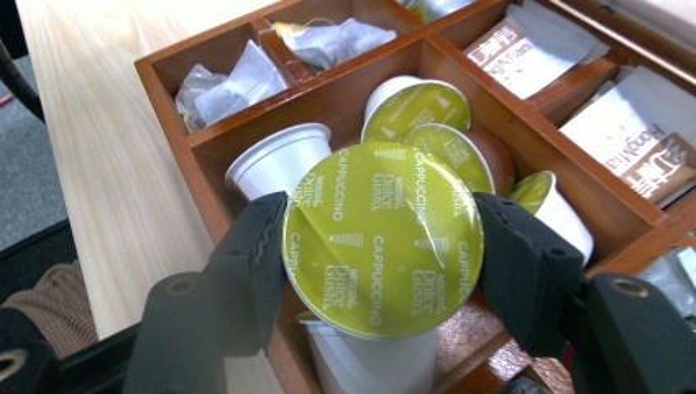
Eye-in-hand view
Guess how far the spot at <647, 140> is from the lens. Round it. 15 centimeters
Guess how far the spot at <540, 202> is from the lens. Round it. 12 centimeters
Guess how far the spot at <77, 145> is from the lens. Round it. 22 centimeters
Guess how far the spot at <419, 291> is from the lens. Round it. 8 centimeters
Guess how far the spot at <102, 132> is from the lens. Round it. 22 centimeters
Guess how far the spot at <455, 361> is from the lens. Round it. 14 centimeters
